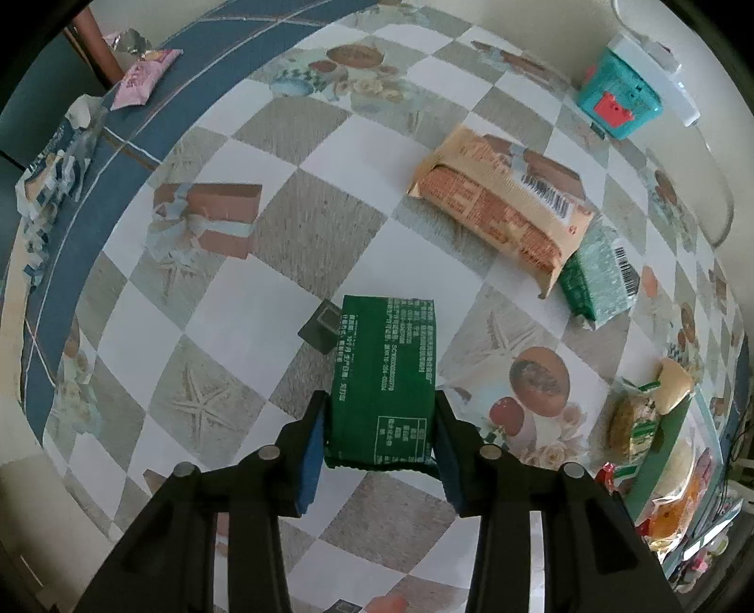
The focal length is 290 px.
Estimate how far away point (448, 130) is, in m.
0.169
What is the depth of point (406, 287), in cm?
15.6
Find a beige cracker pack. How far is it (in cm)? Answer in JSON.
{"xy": [504, 208], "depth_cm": 12.9}
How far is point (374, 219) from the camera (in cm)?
15.8
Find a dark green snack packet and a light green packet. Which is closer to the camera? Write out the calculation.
Dark green snack packet: at (384, 382), depth ≈ 10.7 cm
Light green packet: at (599, 278), depth ≈ 13.8 cm
Comparison: 10.7 < 13.8
Closer to the camera: dark green snack packet
